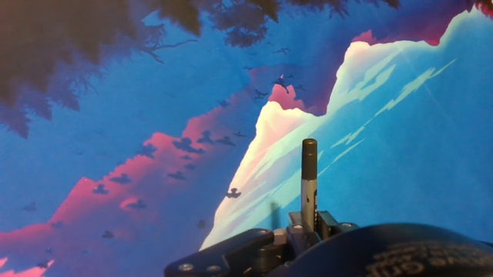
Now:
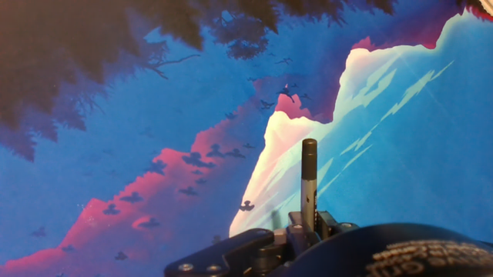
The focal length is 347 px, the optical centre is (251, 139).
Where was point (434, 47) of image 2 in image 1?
[437, 44]
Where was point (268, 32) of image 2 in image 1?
[268, 20]
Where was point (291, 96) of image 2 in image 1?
[286, 87]
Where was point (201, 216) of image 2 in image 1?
[188, 200]
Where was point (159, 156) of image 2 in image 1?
[149, 140]
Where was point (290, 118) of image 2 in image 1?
[283, 108]
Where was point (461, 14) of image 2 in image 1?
[469, 11]
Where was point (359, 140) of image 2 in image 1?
[351, 134]
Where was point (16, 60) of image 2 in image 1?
[14, 37]
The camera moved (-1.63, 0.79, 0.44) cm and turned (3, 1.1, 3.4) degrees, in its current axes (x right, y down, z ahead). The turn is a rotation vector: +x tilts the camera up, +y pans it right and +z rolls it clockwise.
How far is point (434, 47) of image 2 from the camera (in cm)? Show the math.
Same point in image 1: (437, 44)
Lens distortion: small
Corrected for the turn = (437, 44) rotated by (-3, -1.1, -3.4) degrees = (421, 54)
Shift in x = 421 - 434 = -13 px
Pixels from centre = 421 - 251 = 170 px
Depth = (focal length * move right - pixels from centre * move ahead) / shift = (347 * (-1.63) - 170 * 0.44) / (-13) = (-565.61 - 74.8) / (-13) = -640.41 / (-13) = 49.3 cm
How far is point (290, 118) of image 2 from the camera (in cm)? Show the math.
Same point in image 1: (283, 108)
Lens distortion: small
Corrected for the turn = (283, 108) rotated by (-3, -1.1, -3.4) degrees = (275, 125)
Shift in x = 275 - 290 = -15 px
Pixels from centre = 275 - 251 = 24 px
Depth = (focal length * move right - pixels from centre * move ahead) / shift = (347 * (-1.63) - 24 * 0.44) / (-15) = (-565.61 - 10.56) / (-15) = -576.17 / (-15) = 38.4 cm
